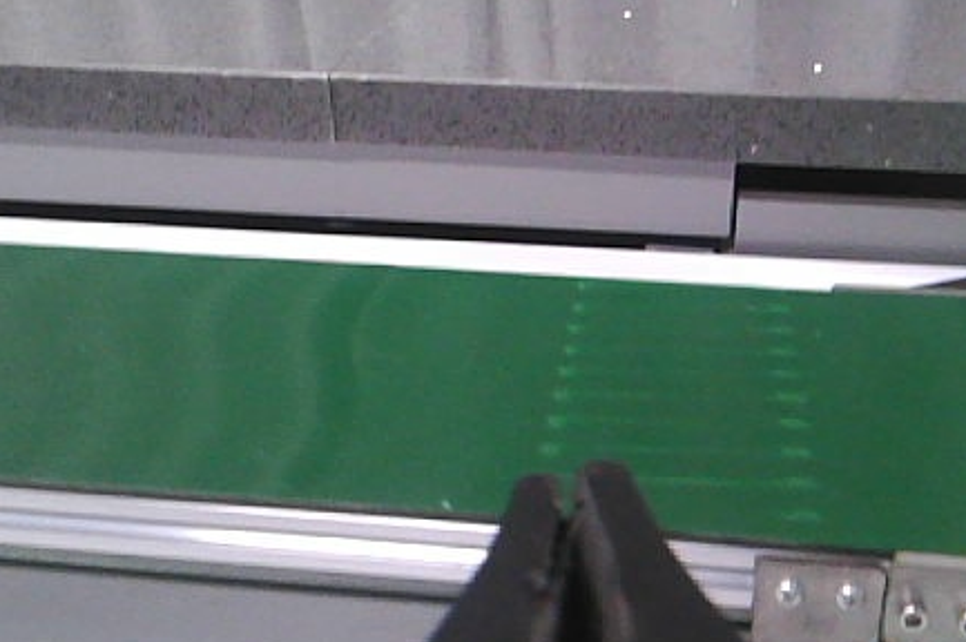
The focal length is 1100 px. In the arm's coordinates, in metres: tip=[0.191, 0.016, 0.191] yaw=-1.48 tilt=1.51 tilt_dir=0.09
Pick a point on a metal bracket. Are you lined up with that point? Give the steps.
Metal bracket: pixel (817, 614)
Where the gripper would land if lowered vertically: below the image
Gap right in the image ≈ 0.069 m
Gap up in the image ≈ 0.140 m
Image right, in the arm's axes = (cos(yaw), sin(yaw)) = (cos(-1.48), sin(-1.48)) = (0.091, -0.996)
Image up, in the arm's axes = (-sin(yaw), cos(yaw)) = (0.996, 0.091)
Move = gap right · image right + gap up · image up = 0.069 · (0.091, -0.996) + 0.140 · (0.996, 0.091) = (0.146, -0.056) m
New position = tip + move = (0.191, 0.016) + (0.146, -0.056) = (0.337, -0.040) m
Length of the move = √(0.146² + (-0.056)²) = 0.156 m
Lined up (within 0.02 m)? 0.156 ≥ 0.02, so no
